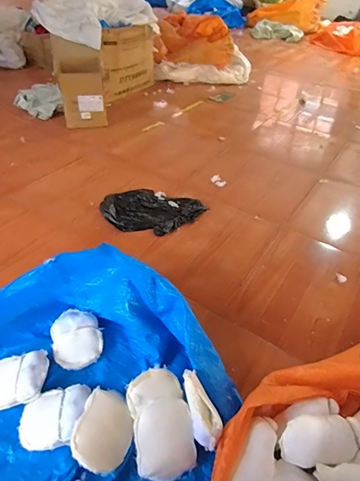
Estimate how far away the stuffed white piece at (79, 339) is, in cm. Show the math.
Edge pixels: (76, 309), (76, 370)
Real span ≈ 18.8 cm
Span in the image = 370 - 309 = 61 px
Focal length ≈ 340 px
Distance = focal length · real span / span in the image = 340 · 18.8 / 61 = 104.8 cm
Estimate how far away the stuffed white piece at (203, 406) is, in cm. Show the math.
Edge pixels: (194, 370), (211, 451)
Real span ≈ 20.3 cm
Span in the image = √((211 - 194)² + (451 - 370)²) = 83 px
Distance = focal length · real span / span in the image = 340 · 20.3 / 83 = 83.2 cm
